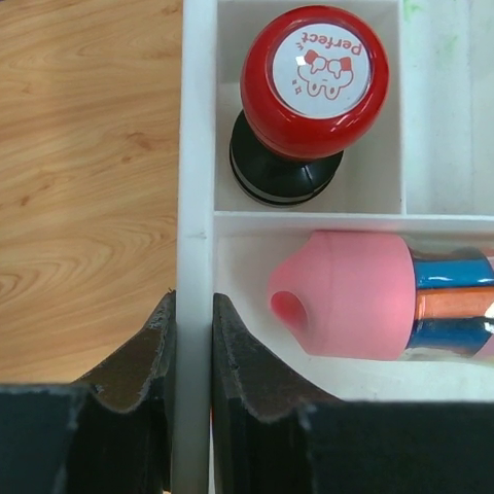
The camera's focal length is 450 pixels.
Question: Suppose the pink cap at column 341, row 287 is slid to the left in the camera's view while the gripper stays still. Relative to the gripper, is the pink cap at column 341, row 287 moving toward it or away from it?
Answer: Toward it.

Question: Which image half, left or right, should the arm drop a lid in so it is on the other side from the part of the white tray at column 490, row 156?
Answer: Left.

